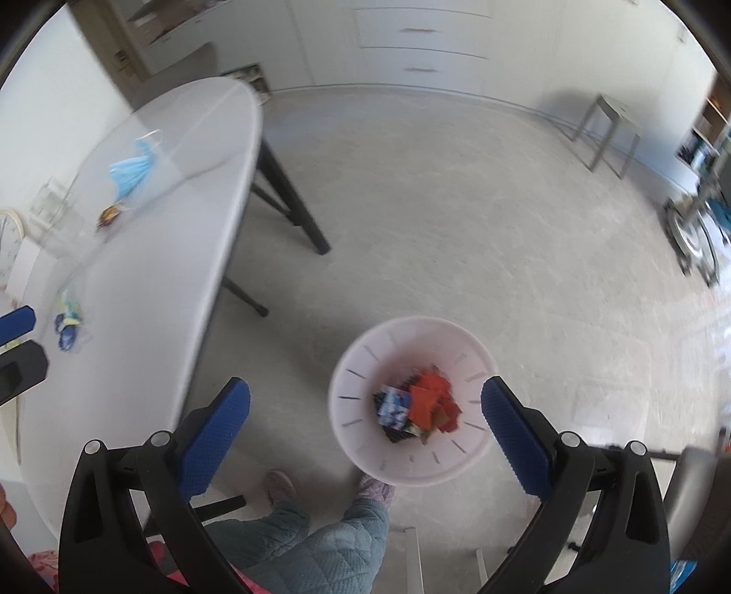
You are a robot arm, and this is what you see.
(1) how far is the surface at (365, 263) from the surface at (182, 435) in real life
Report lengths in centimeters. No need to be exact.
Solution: ~101 centimeters
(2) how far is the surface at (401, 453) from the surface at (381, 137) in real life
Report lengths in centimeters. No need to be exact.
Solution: ~144 centimeters
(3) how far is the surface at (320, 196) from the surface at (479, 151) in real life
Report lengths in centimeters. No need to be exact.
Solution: ~84 centimeters
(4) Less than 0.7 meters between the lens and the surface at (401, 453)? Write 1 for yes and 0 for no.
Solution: 1
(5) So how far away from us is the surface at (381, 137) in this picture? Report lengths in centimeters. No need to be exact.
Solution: 132 centimeters, roughly.
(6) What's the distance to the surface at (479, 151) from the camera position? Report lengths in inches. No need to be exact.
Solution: I'd estimate 48 inches.
